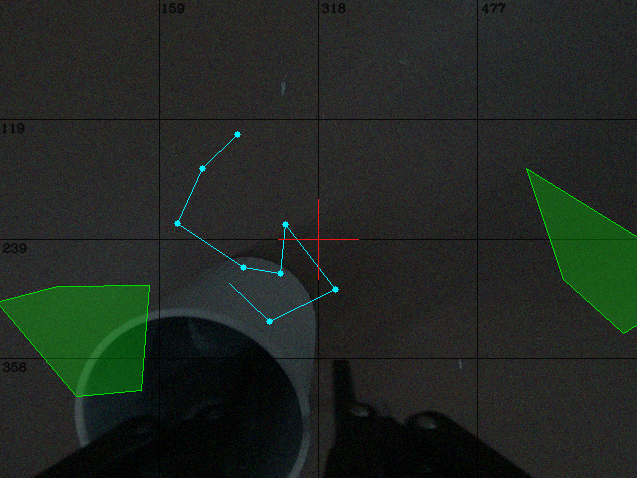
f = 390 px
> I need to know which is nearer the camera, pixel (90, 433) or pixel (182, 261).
pixel (90, 433)
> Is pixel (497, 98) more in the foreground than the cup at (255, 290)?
No
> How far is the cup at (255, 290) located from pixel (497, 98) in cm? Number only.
15.2
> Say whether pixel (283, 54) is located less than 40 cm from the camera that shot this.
Yes
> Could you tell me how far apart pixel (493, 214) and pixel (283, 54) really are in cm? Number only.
13.6
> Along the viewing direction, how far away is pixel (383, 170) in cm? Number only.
20.0
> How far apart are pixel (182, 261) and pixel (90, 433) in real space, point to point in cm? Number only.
10.2
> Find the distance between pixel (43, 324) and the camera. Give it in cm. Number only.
22.1
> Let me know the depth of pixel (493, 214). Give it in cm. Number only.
20.1
